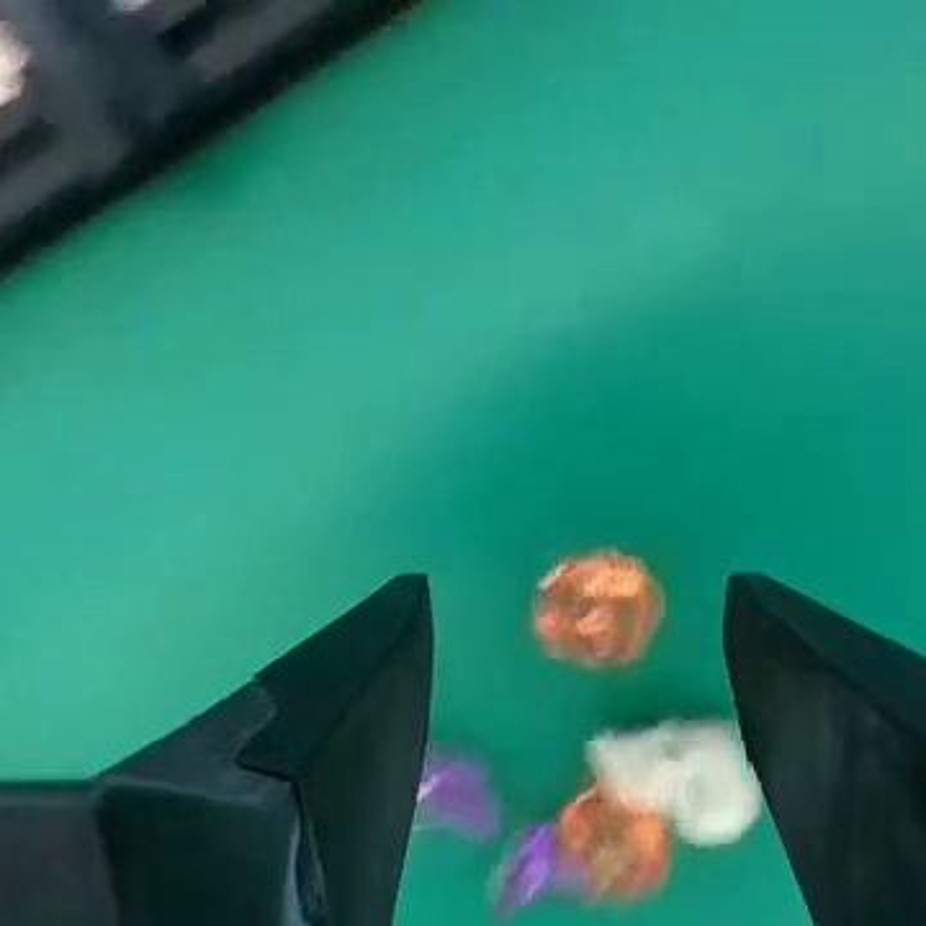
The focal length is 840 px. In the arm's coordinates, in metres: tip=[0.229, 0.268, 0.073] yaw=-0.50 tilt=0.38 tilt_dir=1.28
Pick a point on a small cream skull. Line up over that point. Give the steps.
Small cream skull: at (675, 770)
Spot straight below the gripper: (578, 579)
Gap right in the image ~ 0.018 m
Gap up in the image ~ -0.036 m
Image right, in the arm's axes = (cos(yaw), sin(yaw)) = (cos(-0.50), sin(-0.50)) = (0.878, -0.479)
Image up, in the arm's axes = (-sin(yaw), cos(yaw)) = (0.479, 0.878)
Move = gap right * image right + gap up * image up = 0.018 * (0.878, -0.479) + (-0.036) * (0.479, 0.878) = (-0.001, -0.040) m
New position = tip + move = (0.229, 0.268) + (-0.001, -0.040) = (0.228, 0.228) m
Length of the move = sqrt((-0.001)**2 + (-0.040)**2) = 0.040 m
Lined up before the move (within 0.02 m)? 0.040 >= 0.02, so no
